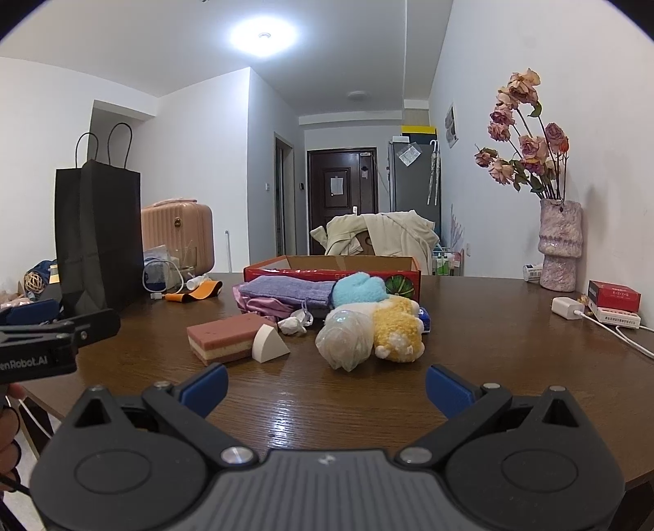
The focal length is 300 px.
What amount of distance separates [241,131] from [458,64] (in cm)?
220.4

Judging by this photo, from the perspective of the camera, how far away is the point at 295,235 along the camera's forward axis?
4588mm

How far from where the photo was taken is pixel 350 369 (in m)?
0.308

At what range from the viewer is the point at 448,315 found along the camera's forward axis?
1.601ft

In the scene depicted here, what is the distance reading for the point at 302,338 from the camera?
40.8 centimetres

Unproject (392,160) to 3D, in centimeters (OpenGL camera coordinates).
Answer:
(67.5, 144.5, -299.5)

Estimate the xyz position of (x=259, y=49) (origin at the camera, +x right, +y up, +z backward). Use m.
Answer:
(-0.691, 2.436, -2.218)

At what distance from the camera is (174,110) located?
280.1 centimetres

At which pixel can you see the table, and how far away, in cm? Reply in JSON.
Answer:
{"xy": [470, 339], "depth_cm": 38.1}

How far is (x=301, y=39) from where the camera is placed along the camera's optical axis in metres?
2.082

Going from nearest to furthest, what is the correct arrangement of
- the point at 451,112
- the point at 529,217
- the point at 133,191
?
the point at 133,191
the point at 529,217
the point at 451,112

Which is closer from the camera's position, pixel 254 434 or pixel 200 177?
pixel 254 434

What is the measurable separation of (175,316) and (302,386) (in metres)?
0.342

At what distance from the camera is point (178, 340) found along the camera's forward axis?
1.311ft

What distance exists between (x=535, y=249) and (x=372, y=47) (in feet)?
8.702

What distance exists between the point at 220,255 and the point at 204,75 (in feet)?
7.083

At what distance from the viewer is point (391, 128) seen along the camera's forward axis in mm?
4367

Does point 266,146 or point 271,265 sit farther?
point 266,146
